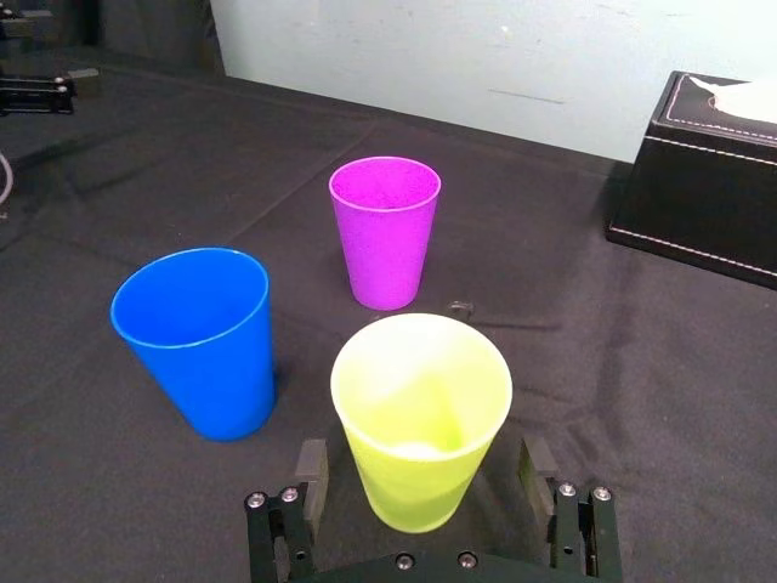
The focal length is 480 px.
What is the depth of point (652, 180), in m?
0.330
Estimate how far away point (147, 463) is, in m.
0.232
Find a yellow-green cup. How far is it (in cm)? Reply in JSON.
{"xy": [421, 419], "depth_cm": 22.5}
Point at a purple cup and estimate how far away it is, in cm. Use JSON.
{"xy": [385, 232], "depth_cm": 25.9}
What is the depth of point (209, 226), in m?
0.383
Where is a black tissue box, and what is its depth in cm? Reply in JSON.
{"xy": [718, 169], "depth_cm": 30.5}
